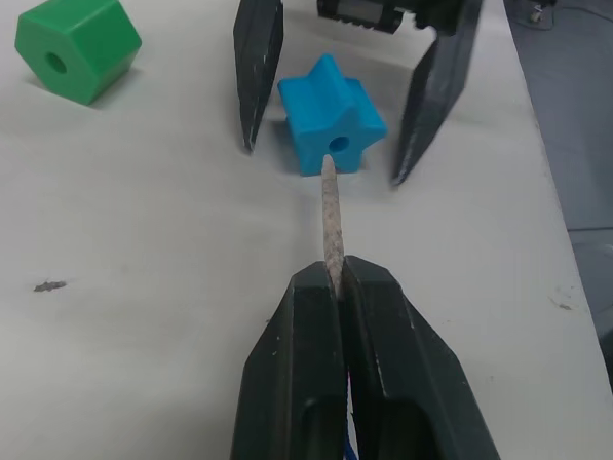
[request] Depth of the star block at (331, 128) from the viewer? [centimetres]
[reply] 13.3 cm, roughly.
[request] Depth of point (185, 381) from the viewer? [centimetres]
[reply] 10.3 cm, roughly.
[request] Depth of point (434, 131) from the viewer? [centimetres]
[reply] 14.4 cm, roughly.
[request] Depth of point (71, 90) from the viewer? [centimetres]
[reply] 14.6 cm, roughly.
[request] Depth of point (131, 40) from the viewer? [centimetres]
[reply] 14.7 cm, roughly.
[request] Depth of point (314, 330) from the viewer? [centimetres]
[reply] 6.5 cm, roughly.
